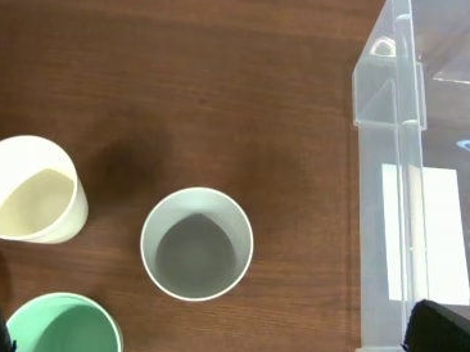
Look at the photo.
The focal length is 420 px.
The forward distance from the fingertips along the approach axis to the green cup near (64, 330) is 17 cm.
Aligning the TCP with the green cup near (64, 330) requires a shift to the left.
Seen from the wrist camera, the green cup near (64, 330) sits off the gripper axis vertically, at 18 cm down.
